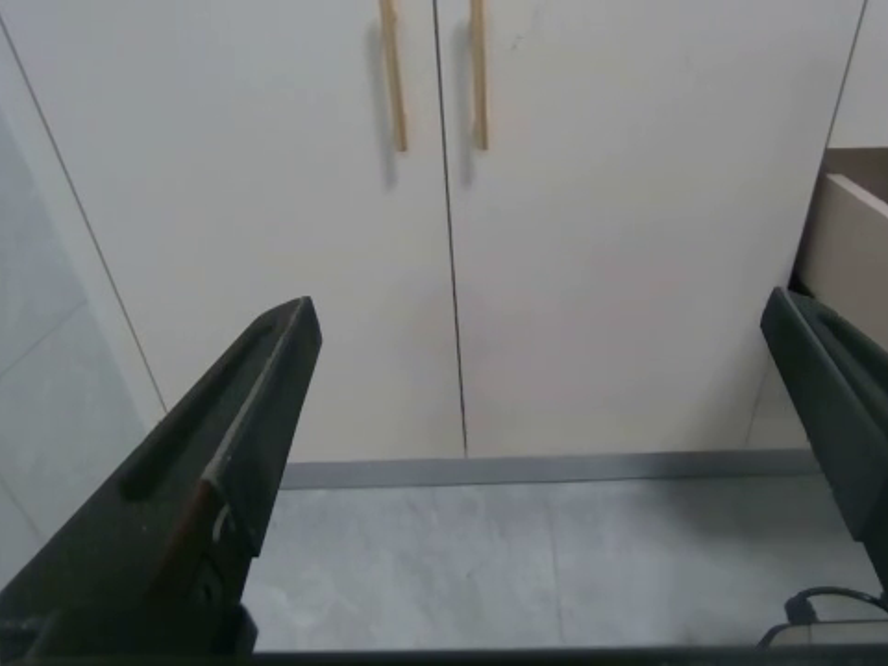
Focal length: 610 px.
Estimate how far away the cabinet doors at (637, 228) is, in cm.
67.0
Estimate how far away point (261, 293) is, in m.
0.68
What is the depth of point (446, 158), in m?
0.60
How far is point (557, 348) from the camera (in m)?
0.75
